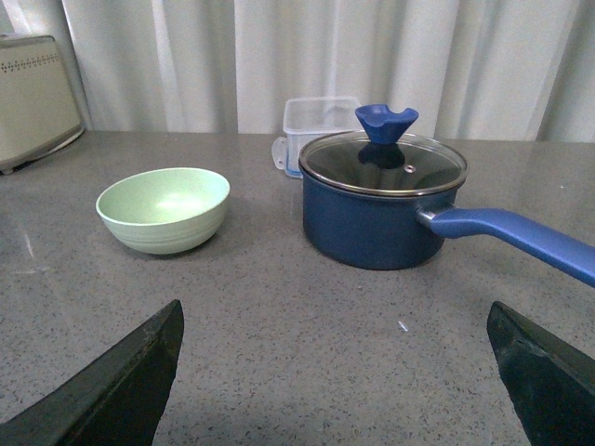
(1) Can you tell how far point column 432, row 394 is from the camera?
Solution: Point column 432, row 394 sits about 25.0 centimeters away.
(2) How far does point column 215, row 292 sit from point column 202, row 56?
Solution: approx 52.3 centimeters
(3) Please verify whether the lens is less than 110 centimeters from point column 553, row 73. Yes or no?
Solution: yes
